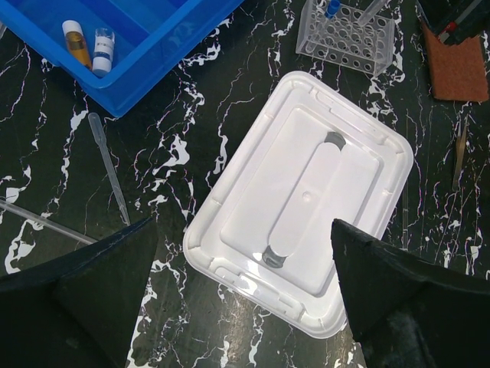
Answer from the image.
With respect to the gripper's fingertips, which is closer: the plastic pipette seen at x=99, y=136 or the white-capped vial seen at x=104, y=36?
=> the plastic pipette
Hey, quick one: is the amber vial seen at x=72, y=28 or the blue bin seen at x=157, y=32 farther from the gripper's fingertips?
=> the amber vial
